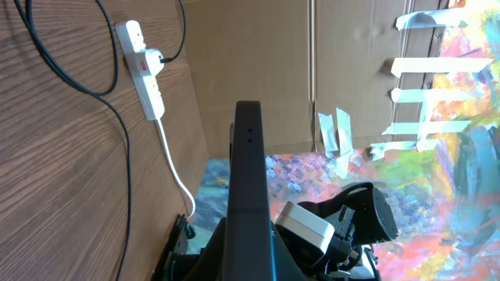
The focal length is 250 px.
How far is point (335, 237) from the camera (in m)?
0.201
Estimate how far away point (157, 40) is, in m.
0.661
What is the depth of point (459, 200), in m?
1.097
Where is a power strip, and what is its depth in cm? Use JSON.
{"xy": [143, 58], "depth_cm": 49.4}
